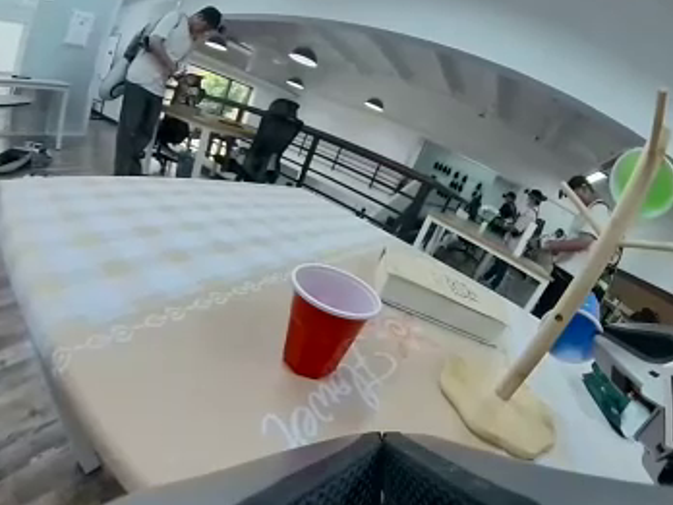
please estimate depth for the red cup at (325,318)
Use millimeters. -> 200 mm.
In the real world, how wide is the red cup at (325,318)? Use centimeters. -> 5.6 cm.
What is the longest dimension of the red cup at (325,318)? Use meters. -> 0.092 m.
